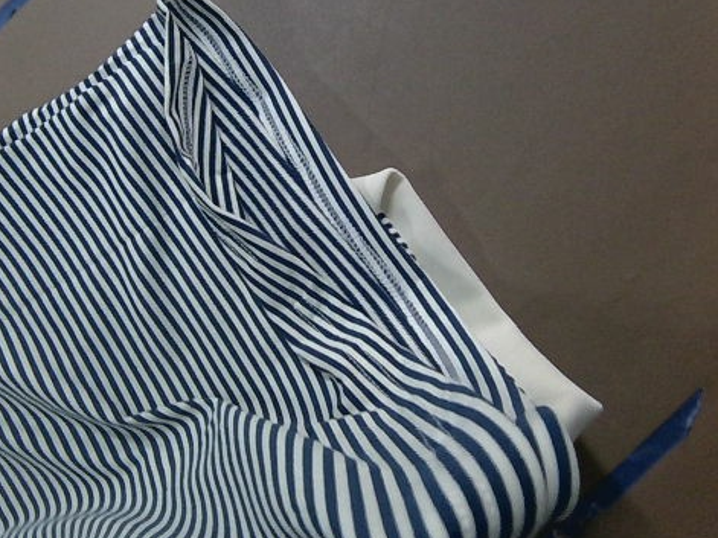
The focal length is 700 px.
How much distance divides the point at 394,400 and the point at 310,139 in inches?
5.17

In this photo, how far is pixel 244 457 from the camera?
0.311 metres

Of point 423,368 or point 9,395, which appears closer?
point 423,368

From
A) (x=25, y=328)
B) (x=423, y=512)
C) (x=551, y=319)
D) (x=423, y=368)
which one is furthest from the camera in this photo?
(x=25, y=328)

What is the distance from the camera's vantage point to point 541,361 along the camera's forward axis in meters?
0.315

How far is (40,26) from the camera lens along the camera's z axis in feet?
1.263

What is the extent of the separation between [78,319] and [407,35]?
8.71 inches

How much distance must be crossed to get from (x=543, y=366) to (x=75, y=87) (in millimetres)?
273

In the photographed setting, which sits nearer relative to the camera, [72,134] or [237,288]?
[237,288]

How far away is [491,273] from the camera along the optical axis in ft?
1.109

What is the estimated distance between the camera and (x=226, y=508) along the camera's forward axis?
30.5 centimetres

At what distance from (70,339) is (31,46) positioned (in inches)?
6.62

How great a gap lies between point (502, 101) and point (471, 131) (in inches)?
0.84

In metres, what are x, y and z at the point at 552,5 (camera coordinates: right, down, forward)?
(0.096, -0.131, 0.349)

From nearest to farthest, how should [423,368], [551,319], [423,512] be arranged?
1. [423,512]
2. [423,368]
3. [551,319]

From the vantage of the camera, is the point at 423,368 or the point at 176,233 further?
the point at 176,233

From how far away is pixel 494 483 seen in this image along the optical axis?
0.256 metres

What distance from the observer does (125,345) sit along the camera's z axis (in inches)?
13.67

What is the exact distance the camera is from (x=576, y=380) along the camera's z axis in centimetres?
32.9

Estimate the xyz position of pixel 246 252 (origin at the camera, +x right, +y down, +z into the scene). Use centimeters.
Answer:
(-5.4, -0.8, 33.7)

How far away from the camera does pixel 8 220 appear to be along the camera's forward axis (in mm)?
366

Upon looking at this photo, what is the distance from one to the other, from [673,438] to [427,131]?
0.591 ft

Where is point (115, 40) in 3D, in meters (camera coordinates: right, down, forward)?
(-0.134, -0.126, 0.378)
